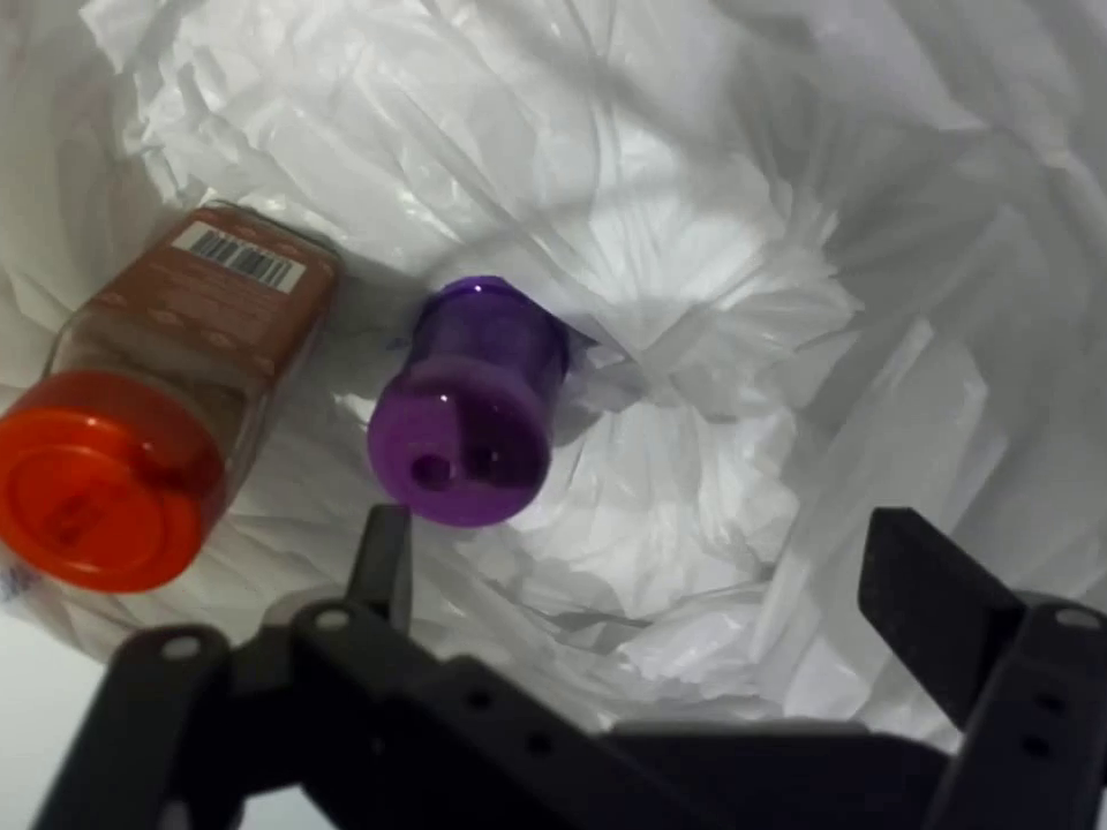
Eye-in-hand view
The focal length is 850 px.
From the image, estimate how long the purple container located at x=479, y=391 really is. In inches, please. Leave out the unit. 2.6
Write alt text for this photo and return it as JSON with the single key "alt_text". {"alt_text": "An open black gripper above a crumpled white plastic bag with an orange-red-lidded jar and a small purple container on it"}
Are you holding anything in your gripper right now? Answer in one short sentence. No, my gripper is open and empty.
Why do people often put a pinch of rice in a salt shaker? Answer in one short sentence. The rice absorbs moisture and helps keep the salt from clumping.
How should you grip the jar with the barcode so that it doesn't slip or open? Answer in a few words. Firmly around its body, not the lid
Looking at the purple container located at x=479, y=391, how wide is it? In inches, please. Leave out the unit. 1.5
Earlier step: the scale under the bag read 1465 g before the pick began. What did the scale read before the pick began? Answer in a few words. 1465 g
